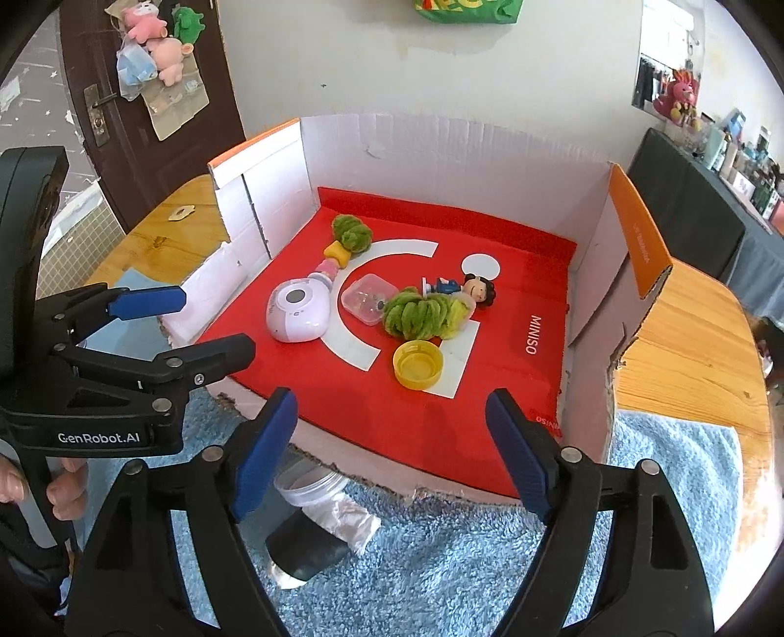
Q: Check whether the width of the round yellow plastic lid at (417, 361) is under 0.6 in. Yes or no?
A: no
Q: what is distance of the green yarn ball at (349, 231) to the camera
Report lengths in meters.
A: Maybe 0.240 m.
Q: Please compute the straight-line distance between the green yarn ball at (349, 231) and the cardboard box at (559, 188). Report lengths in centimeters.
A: approx 17.2 cm
